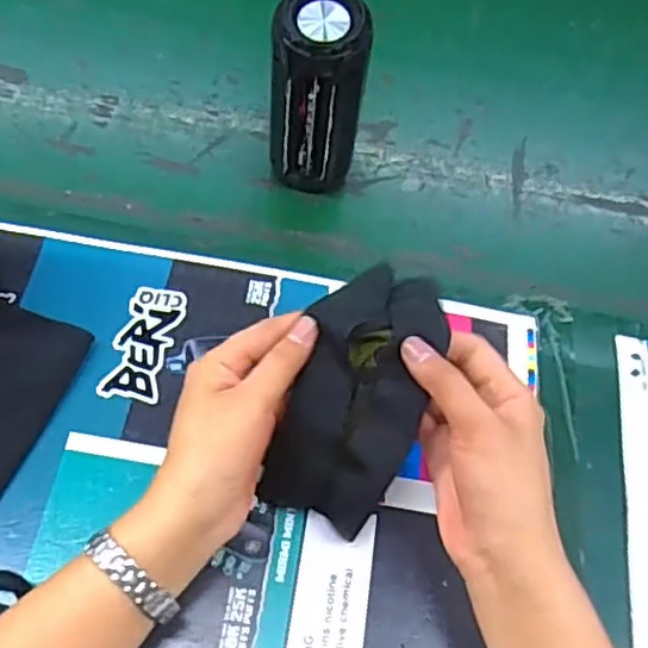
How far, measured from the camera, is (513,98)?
0.63 meters

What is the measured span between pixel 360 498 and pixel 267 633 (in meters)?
0.09

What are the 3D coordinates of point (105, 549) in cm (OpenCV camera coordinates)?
(-10.5, 10.9, 33.7)

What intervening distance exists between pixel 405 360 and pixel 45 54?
1.384ft

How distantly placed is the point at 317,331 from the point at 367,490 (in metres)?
0.09

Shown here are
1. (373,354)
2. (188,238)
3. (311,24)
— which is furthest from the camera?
(188,238)

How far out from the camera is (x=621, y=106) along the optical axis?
0.65 m

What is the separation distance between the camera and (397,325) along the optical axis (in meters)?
0.40

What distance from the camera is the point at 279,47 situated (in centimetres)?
45.3

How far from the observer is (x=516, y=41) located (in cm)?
66.6

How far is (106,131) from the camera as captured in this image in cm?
56.9

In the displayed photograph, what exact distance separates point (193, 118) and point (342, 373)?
0.29 meters

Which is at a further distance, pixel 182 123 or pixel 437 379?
pixel 182 123

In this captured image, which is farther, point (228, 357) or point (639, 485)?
point (639, 485)

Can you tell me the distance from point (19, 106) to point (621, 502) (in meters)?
0.52

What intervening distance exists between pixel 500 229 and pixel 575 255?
59mm

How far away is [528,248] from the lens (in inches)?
22.11

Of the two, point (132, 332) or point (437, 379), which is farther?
point (132, 332)

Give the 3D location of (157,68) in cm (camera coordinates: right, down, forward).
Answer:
(-14.0, -21.4, 61.1)

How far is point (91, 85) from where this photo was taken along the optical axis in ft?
1.94

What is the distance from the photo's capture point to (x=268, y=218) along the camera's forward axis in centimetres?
53.5

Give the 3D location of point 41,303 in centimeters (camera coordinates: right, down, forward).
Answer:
(-19.0, -1.4, 47.6)

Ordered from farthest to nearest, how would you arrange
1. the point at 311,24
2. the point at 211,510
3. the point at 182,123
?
the point at 182,123, the point at 311,24, the point at 211,510
